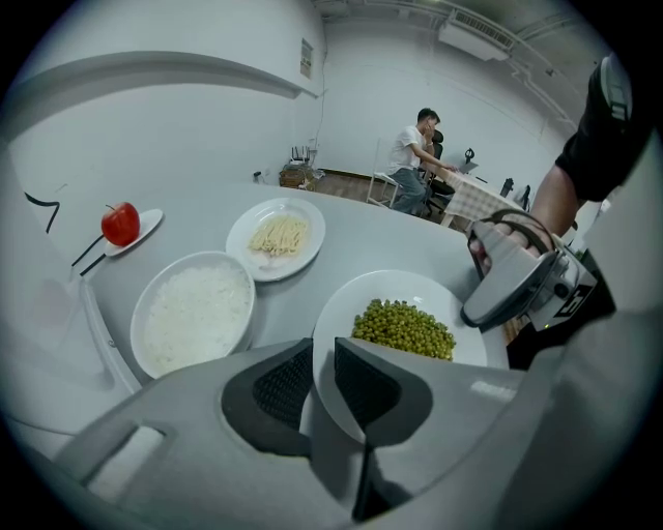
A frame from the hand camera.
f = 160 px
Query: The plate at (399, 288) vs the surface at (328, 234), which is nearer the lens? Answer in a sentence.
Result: That's the plate at (399, 288).
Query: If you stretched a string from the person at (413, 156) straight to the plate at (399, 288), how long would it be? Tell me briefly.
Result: 190.8 centimetres or so.
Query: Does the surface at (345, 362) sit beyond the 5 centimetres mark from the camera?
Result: Yes.
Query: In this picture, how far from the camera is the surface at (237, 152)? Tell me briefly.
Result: Maybe 119.3 centimetres.
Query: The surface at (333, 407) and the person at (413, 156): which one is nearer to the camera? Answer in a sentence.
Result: The surface at (333, 407) is closer to the camera.
